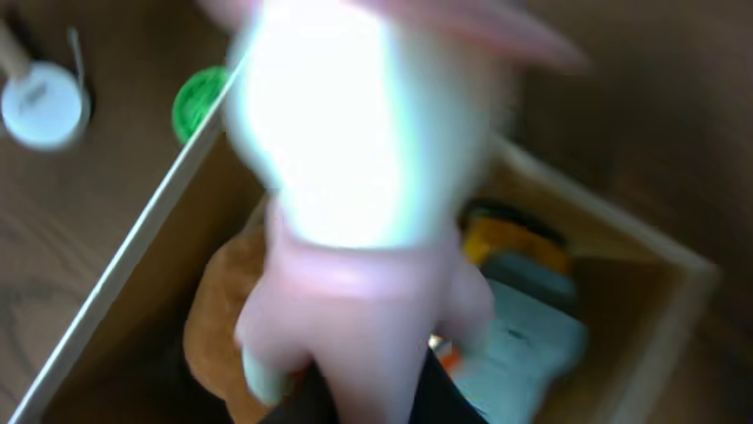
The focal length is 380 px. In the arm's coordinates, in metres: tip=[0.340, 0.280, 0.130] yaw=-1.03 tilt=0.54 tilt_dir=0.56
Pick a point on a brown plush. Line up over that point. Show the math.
Brown plush: at (237, 264)
Going straight down, the gripper lands at: (372, 350)
Error right in the picture ~ -0.064 m
Error up in the picture ~ 0.018 m
Picture right, in the arm's axes = (cos(yaw), sin(yaw)) = (cos(-1.03), sin(-1.03)) = (0.515, -0.857)
Picture up, in the arm's axes = (-sin(yaw), cos(yaw)) = (0.857, 0.515)
Move = error right * picture right + error up * picture up = -0.064 * (0.515, -0.857) + 0.018 * (0.857, 0.515) = (-0.018, 0.064) m
Target = tip + move = (0.340, 0.280) + (-0.018, 0.064) = (0.322, 0.344) m
Length of the move = sqrt((-0.018)**2 + 0.064**2) = 0.066 m
Lined up to begin with (within 0.02 m)? 0.066 >= 0.02, so no
